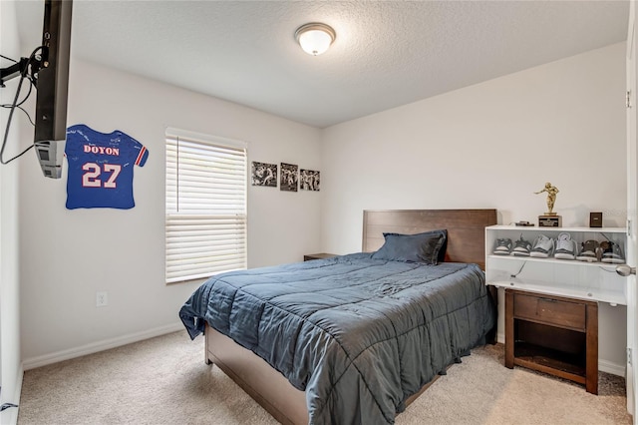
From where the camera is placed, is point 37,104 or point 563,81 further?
point 563,81

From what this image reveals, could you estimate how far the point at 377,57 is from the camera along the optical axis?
8.31 feet

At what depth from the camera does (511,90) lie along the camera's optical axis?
2.84 meters

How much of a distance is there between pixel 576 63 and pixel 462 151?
1.09 metres

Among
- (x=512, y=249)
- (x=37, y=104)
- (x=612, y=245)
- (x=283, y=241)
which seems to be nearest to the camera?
(x=37, y=104)

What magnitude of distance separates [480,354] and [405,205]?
5.61 feet

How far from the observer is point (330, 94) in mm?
3318

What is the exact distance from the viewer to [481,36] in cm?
224

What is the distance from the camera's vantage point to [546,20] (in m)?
2.07

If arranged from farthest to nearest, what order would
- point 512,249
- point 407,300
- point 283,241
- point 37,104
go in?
point 283,241 > point 512,249 > point 407,300 > point 37,104

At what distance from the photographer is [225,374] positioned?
2.22 m

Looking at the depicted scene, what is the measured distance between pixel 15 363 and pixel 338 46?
10.2 feet

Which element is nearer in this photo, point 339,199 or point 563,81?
point 563,81

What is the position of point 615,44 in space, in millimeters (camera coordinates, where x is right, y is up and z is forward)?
(2276, 1289, 2348)

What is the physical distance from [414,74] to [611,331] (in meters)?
2.62

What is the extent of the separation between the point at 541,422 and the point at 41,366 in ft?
11.4

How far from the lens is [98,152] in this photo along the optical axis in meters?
2.68

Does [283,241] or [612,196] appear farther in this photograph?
[283,241]

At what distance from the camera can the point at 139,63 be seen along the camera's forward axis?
2658mm

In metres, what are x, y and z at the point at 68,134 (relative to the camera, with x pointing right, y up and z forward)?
(-2.08, 0.65, 2.54)

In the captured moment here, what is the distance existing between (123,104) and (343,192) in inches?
108

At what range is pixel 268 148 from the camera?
157 inches

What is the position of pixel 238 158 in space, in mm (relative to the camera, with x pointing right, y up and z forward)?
(-968, 655, 3689)
